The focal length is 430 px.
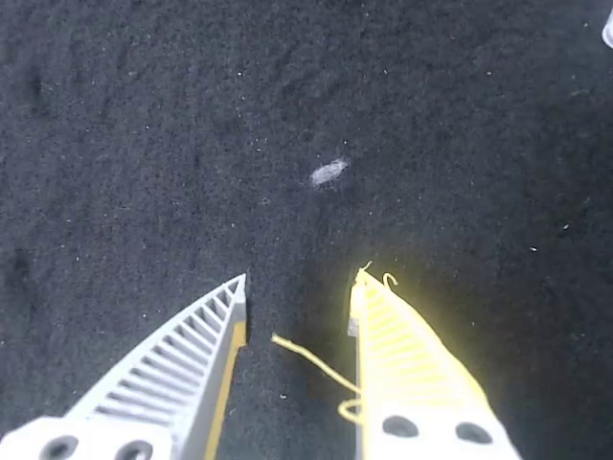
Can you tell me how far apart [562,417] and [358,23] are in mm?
149

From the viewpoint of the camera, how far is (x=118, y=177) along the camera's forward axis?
0.569 ft

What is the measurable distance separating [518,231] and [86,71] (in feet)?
0.593

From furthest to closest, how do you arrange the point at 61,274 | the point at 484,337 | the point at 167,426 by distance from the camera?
the point at 61,274, the point at 484,337, the point at 167,426

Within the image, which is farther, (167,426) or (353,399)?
(353,399)

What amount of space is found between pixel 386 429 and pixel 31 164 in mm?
175

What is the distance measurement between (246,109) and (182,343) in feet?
0.329

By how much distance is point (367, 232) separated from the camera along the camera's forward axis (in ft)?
0.493

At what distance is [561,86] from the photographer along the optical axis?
14.8 cm

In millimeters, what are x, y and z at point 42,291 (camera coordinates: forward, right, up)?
(169, -97, -26)

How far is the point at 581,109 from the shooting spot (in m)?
0.146

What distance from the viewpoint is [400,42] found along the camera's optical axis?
163 millimetres

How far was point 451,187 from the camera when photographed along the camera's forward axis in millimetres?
148

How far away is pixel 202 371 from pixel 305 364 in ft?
0.196

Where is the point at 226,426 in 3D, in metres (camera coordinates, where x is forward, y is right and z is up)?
(0.145, -0.022, -0.067)

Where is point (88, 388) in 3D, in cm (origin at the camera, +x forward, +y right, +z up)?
(15.8, -7.4, -5.9)

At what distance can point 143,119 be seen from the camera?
17.7 cm

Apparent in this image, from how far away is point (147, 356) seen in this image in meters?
0.094

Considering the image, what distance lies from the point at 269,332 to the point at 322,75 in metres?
0.097

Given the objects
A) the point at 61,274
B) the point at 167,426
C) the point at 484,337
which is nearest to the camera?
the point at 167,426

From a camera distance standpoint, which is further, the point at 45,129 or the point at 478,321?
the point at 45,129

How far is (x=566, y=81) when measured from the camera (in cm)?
14.8

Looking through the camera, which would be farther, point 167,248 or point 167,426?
point 167,248
